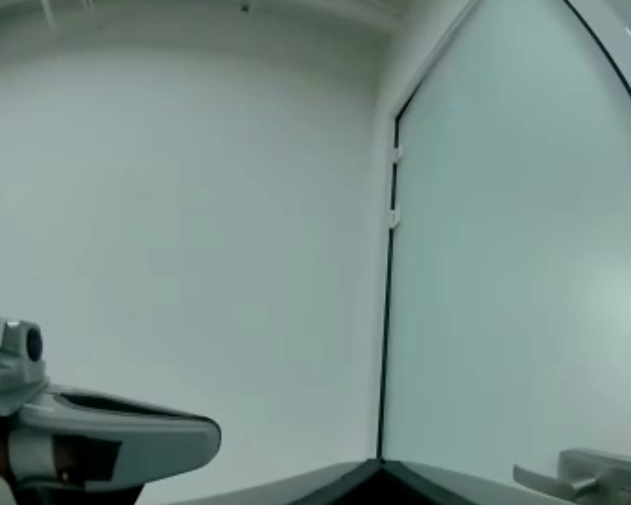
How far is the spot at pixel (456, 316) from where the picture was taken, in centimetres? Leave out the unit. 55.1
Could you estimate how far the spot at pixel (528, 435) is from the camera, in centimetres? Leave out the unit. 27.4
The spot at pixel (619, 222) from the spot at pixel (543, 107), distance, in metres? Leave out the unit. 0.298
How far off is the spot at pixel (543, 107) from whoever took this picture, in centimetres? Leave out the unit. 41.7
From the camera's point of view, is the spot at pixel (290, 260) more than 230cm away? no
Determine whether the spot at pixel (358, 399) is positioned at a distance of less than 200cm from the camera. yes
